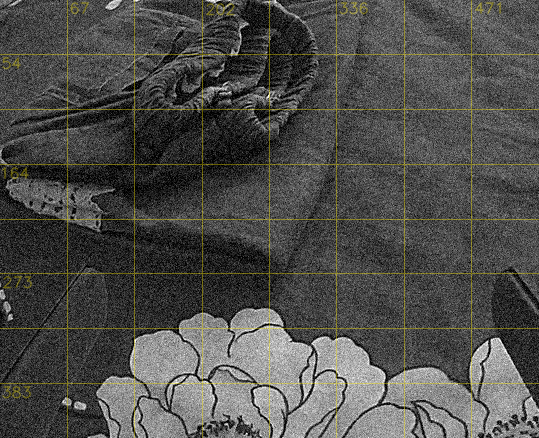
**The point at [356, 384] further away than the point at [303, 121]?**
no

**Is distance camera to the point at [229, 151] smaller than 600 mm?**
yes

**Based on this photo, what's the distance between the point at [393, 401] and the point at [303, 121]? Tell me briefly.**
It comes to 147 mm.

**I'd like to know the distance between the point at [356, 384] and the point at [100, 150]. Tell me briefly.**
About 155 mm, straight-line.

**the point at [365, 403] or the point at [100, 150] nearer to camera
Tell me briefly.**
The point at [365, 403] is nearer the lens.

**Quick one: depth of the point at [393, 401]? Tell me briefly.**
Somewhere near 161 mm.

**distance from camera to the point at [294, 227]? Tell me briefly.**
The depth is 208 mm.

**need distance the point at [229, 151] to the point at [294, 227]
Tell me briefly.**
They're about 55 mm apart.

